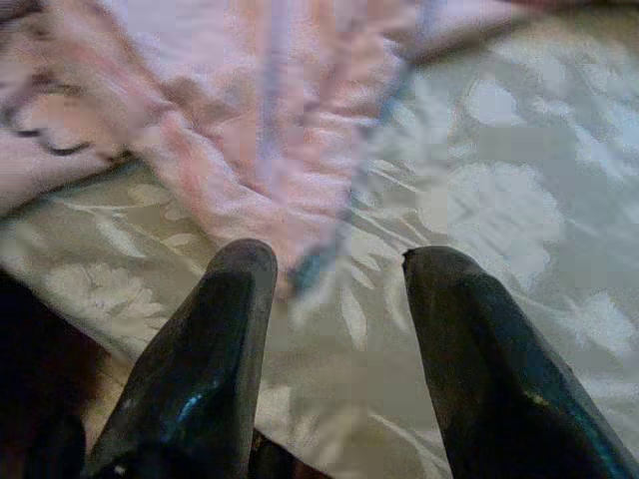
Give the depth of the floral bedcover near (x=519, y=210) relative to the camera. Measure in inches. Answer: 10 in.
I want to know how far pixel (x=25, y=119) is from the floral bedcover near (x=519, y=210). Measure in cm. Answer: 29 cm.
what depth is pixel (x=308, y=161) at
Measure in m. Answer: 0.23 m.
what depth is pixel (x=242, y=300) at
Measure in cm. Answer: 7 cm.
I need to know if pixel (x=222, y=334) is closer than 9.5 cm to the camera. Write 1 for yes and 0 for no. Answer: 1
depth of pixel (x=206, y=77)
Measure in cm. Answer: 21 cm.
